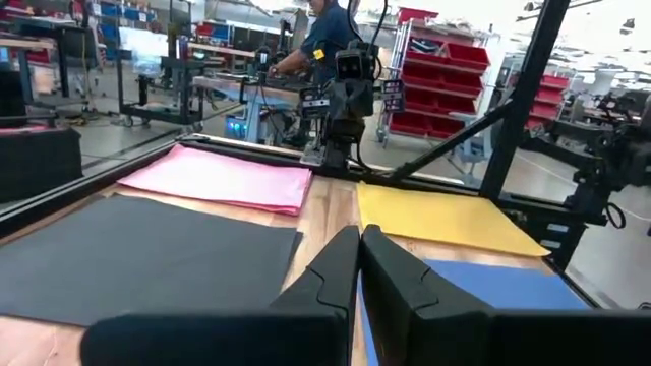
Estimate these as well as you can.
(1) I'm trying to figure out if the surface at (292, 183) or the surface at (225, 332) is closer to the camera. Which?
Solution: The surface at (225, 332)
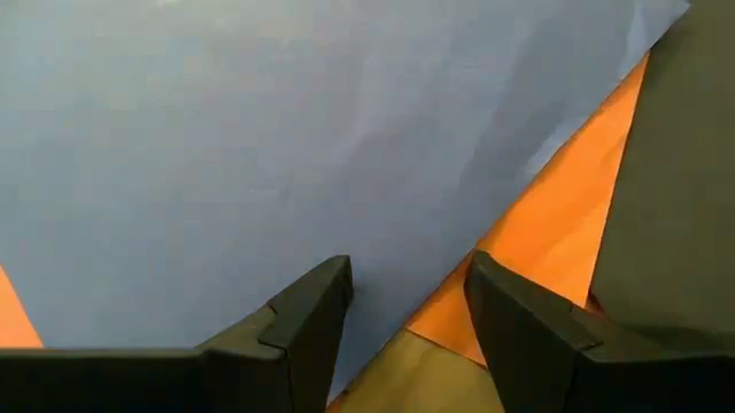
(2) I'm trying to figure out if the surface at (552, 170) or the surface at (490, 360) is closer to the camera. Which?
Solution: The surface at (490, 360)
